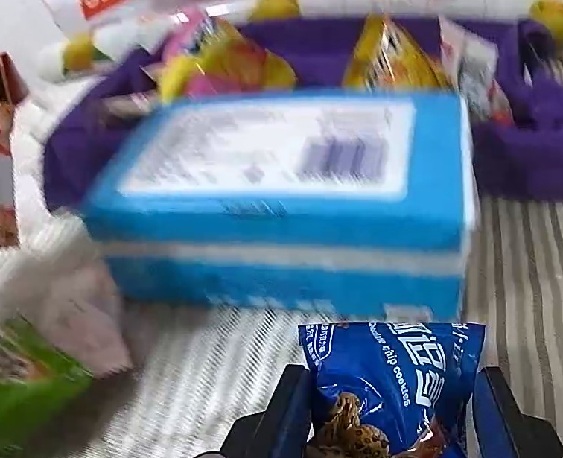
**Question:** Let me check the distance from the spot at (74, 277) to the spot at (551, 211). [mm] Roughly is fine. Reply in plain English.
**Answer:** The real-world distance between the spot at (74, 277) and the spot at (551, 211) is approximately 254 mm.

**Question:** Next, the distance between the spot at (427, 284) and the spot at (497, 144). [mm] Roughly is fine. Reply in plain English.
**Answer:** The spot at (427, 284) and the spot at (497, 144) are 91 mm apart.

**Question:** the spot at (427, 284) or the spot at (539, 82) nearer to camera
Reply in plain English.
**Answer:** Of the spot at (427, 284) and the spot at (539, 82), the one in front from the camera's view is the spot at (427, 284).

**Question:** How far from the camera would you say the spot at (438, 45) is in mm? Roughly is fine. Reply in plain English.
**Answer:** The distance between the lens and the spot at (438, 45) is 348 mm.

